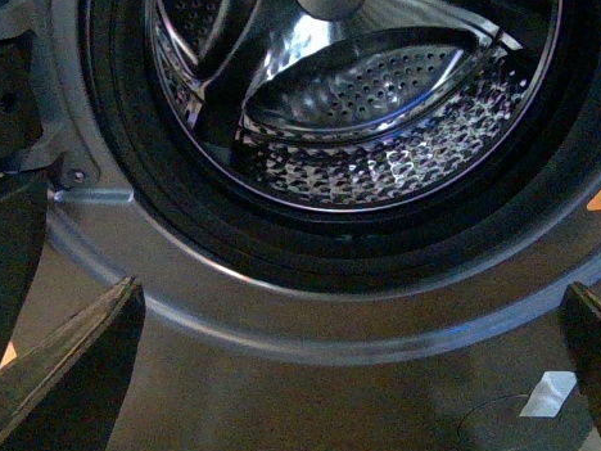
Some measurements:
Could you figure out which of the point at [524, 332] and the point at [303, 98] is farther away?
point at [303, 98]
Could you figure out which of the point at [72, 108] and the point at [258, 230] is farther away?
point at [258, 230]
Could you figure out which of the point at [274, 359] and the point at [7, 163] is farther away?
point at [274, 359]
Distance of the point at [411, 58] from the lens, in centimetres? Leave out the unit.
76.6
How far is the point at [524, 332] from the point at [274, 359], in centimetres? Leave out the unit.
22.8
